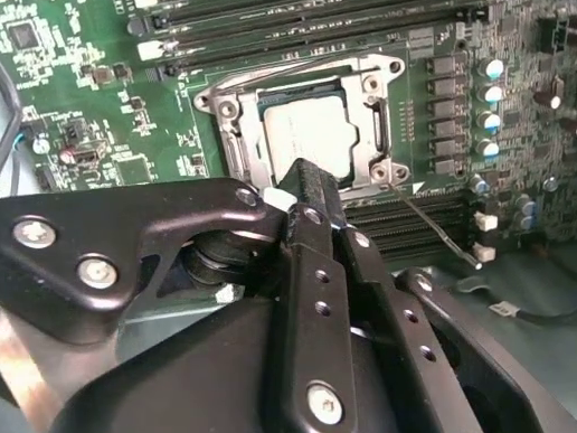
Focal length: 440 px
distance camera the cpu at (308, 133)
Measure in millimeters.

The cpu at (308, 133) sits about 222 mm away.

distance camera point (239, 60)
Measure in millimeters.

Point (239, 60) sits about 210 mm away.

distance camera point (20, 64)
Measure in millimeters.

Point (20, 64) sits about 209 mm away.

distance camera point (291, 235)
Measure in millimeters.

Point (291, 235) sits about 108 mm away.

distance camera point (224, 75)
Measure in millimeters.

Point (224, 75) sits about 215 mm away.

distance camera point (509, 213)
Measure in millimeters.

Point (509, 213) sits about 259 mm away.

